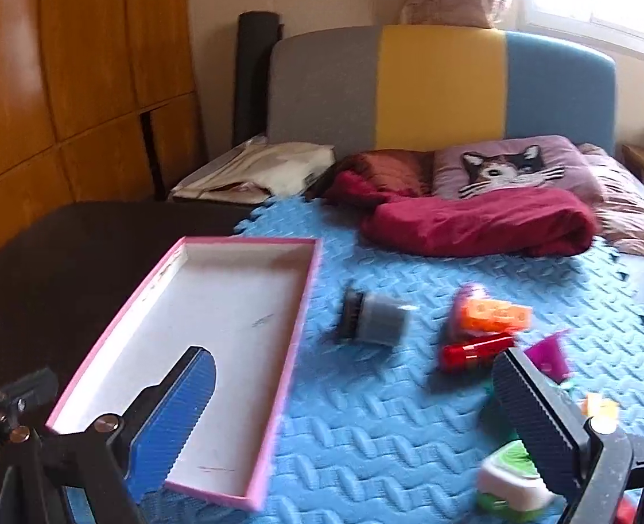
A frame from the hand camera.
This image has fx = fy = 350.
Prompt: Between the surface at 347,491 and the surface at 51,209, which is further from where the shot was taken?
Response: The surface at 51,209

Prompt: 0.3 m: is the green-and-white block farther than that from the camera? (Y/N)
Answer "skip" if you can't see it.
Response: N

Prompt: Is the blue foam mat at 379,426 more distant from the camera than 0.3 m? (Y/N)
Answer "skip" if you can't see it.
Response: N

Prompt: Where in the image do you see an orange block, and how far from the camera (in metres)? Answer "skip" if you can't see it.
Response: 493,315, 0.268 m

Prompt: Distance from the surface at 322,1 to the surface at 176,274 in metres?
Response: 1.183 m

